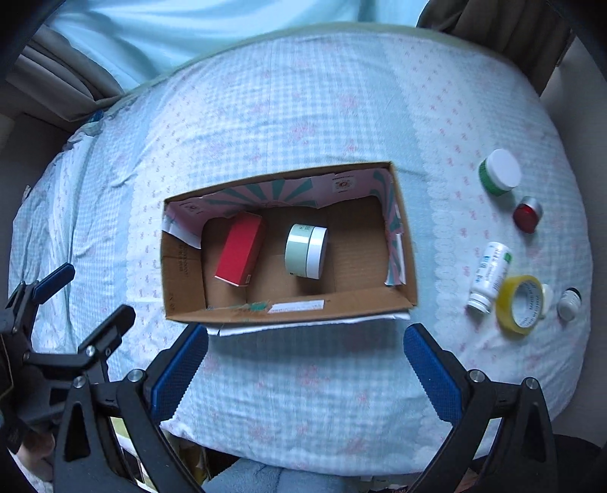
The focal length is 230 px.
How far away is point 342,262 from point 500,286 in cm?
24.6

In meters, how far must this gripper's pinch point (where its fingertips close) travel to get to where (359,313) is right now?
0.11

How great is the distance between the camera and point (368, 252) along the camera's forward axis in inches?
12.45

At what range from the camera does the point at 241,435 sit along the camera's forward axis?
32.1 cm

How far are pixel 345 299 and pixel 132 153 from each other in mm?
612

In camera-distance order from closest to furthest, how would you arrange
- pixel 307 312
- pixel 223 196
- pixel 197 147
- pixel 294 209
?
pixel 307 312 → pixel 223 196 → pixel 294 209 → pixel 197 147

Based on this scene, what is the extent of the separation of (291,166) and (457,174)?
0.28 metres

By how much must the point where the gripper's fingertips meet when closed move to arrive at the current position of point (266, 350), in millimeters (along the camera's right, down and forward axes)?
(-58, 103, 203)

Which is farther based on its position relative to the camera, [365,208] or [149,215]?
[149,215]

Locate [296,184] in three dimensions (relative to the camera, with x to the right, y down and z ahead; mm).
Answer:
(-10, -89, 274)

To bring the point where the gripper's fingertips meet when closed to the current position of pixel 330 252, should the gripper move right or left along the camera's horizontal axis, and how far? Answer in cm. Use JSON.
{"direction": "right", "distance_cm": 3.5}

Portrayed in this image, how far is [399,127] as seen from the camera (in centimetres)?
32.7

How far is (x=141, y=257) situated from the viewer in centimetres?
39.5

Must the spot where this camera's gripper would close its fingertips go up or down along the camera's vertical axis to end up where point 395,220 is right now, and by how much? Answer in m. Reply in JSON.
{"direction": "up", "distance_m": 0.080}

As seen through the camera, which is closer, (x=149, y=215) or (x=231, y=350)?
(x=231, y=350)

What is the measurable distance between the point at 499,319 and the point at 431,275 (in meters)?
0.15

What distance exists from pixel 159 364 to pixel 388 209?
0.28 m

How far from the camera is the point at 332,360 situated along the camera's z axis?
0.32 metres

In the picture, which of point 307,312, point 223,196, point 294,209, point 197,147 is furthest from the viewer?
point 197,147

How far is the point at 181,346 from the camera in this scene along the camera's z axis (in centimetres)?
8.5

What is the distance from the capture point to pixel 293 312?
0.26 metres

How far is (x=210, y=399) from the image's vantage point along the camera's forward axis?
33.8 cm

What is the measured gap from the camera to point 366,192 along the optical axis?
308mm

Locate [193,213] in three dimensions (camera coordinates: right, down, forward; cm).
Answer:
(-17.3, -7.0, 32.9)

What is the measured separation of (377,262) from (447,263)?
0.370 feet

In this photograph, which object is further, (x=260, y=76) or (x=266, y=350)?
(x=260, y=76)

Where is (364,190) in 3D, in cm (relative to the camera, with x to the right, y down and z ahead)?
(8.1, -9.2, 30.1)
